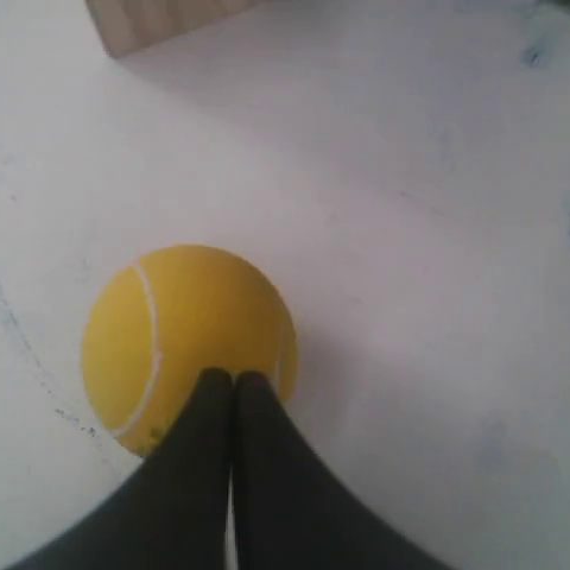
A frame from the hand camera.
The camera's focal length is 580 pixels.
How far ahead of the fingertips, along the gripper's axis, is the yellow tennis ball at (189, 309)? around 1.1 cm
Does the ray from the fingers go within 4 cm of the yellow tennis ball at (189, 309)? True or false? true
